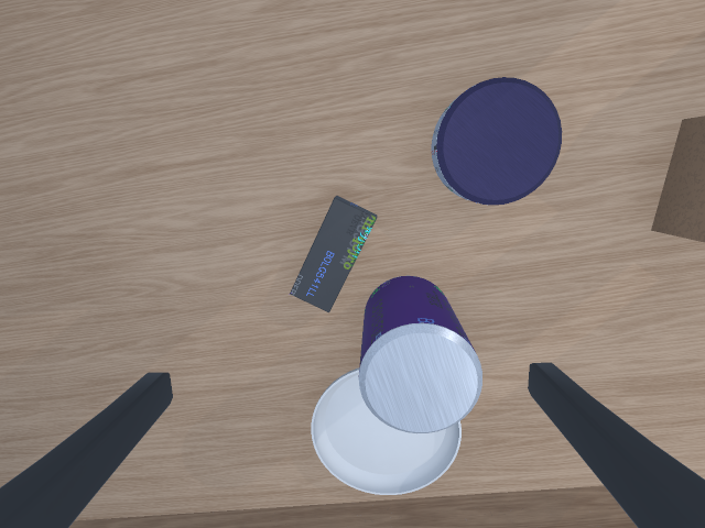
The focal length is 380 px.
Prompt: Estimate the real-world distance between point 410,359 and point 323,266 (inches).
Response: 4

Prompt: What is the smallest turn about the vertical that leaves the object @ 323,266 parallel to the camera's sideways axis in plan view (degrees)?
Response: 64

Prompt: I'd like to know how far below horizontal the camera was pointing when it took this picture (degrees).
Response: 75

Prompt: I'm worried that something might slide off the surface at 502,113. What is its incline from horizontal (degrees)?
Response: 0

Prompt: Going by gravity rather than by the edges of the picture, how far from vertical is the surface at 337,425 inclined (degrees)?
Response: 90

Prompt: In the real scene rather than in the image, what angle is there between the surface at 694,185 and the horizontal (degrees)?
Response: 90

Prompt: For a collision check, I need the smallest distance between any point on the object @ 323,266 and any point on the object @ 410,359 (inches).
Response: 1

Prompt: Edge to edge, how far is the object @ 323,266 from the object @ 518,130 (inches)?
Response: 2

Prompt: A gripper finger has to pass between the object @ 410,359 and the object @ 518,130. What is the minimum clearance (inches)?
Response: 3

